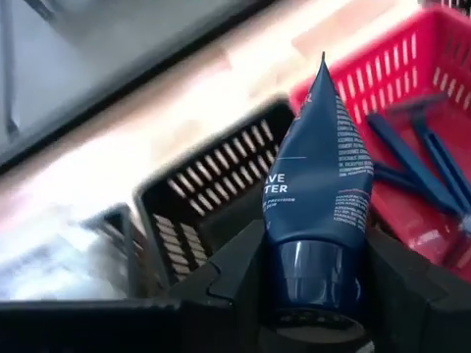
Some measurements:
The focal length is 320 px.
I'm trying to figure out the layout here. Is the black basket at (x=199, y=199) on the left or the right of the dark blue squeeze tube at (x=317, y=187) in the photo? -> left
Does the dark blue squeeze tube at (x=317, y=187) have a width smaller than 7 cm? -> Yep
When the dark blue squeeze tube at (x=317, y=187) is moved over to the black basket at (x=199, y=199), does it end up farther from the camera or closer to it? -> farther
